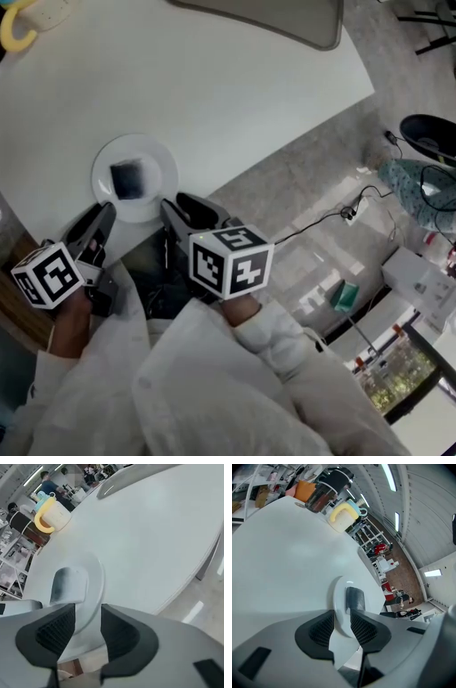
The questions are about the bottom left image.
Give me the range from the camera to the plate at <93, 580>. Measure in mm.
=> Its depth is about 150 mm.
What is the depth value of point <170, 498>? Measure in mm.
=> 142 mm from the camera.
Tell me the distance from the camera to point <175, 525>. Measure in mm.
=> 122 mm or so.
Estimate the distance from the camera to point <115, 519>. Measure in mm.
=> Close to 199 mm.
Between the plate at <93, 580> and point <86, 636>, what's the distance? Measure in mm.
=> It comes to 79 mm.
Which is the far one, point <9, 531> or point <87, 638>?
=> Point <9, 531> is the farther one.
How far is point <170, 498> from point <162, 505>? Measure in mm.
=> Looks like 24 mm.
Estimate the camera's range to point <86, 636>. Measure in mm.
=> Around 119 mm.
